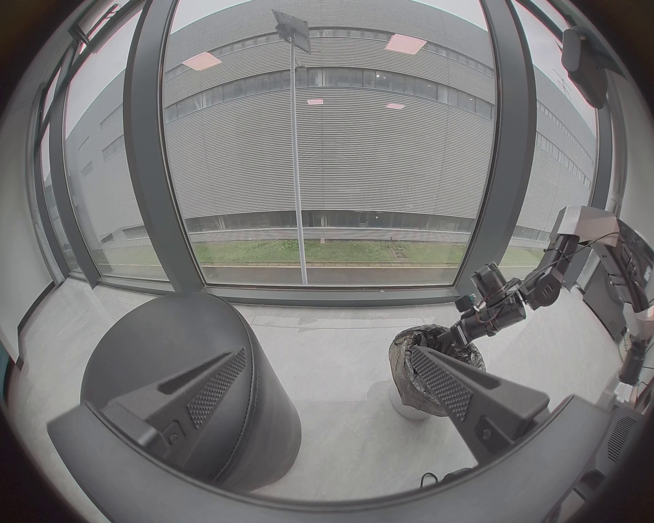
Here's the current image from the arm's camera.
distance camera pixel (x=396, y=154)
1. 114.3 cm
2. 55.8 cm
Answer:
2.
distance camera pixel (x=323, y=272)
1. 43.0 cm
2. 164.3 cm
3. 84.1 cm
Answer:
3.
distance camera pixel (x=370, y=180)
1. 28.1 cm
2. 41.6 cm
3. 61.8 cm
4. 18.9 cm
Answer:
3.
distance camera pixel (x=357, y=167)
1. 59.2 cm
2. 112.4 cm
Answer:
1.
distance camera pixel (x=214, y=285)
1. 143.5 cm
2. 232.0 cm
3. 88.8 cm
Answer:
3.
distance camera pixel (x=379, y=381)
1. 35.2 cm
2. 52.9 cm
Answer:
2.
